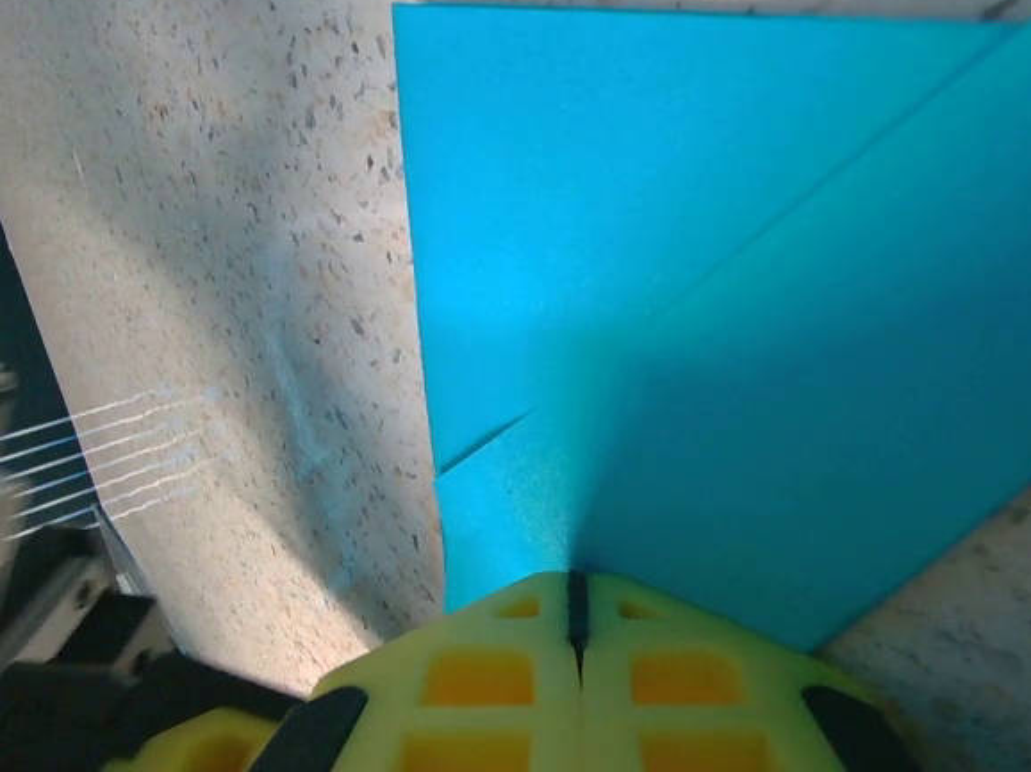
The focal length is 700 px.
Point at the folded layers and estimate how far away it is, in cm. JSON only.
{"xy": [716, 280], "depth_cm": 6.3}
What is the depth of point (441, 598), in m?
0.131
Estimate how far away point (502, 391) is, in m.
0.093
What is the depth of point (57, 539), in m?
0.141
